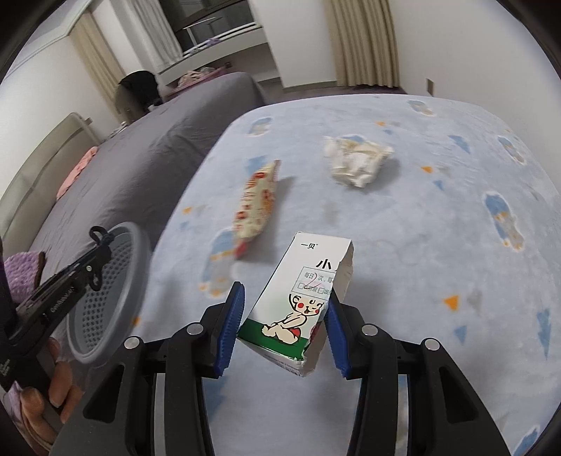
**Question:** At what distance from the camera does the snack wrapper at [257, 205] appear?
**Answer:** About 8.6 in from the camera.

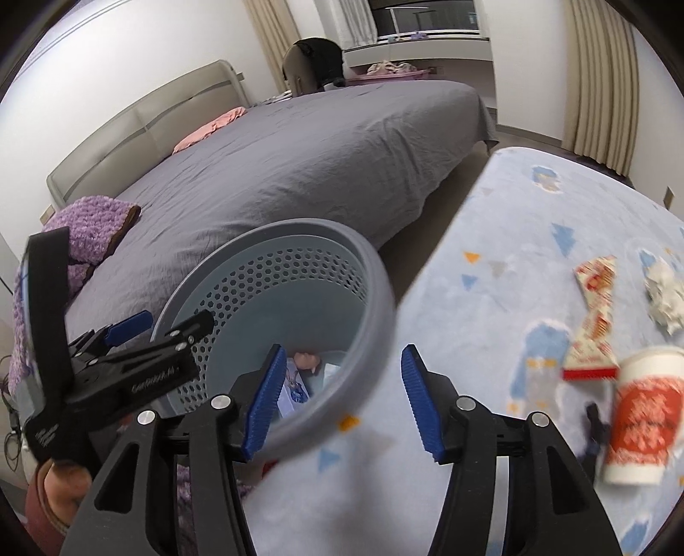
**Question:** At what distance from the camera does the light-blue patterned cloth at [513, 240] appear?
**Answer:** About 8.6 in from the camera.

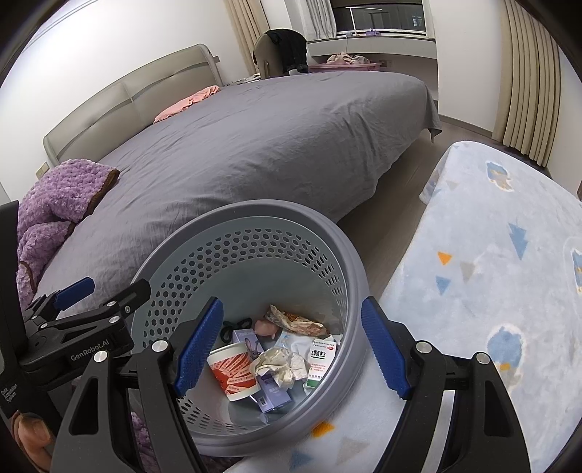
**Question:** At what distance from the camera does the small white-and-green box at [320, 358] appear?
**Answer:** About 13.0 in from the camera.

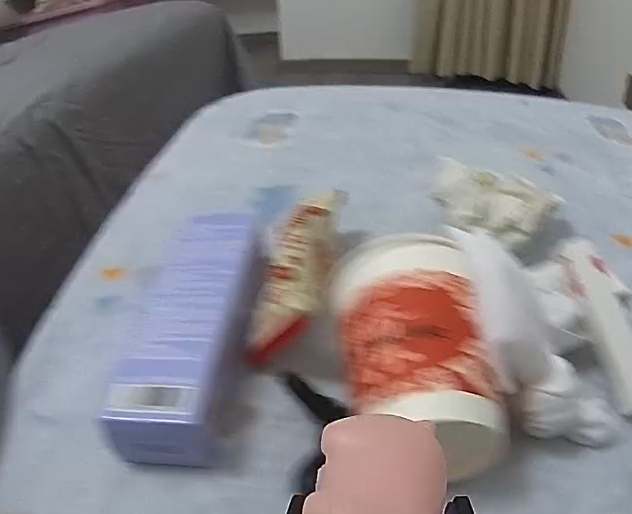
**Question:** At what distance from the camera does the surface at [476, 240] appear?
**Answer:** About 8.3 in from the camera.

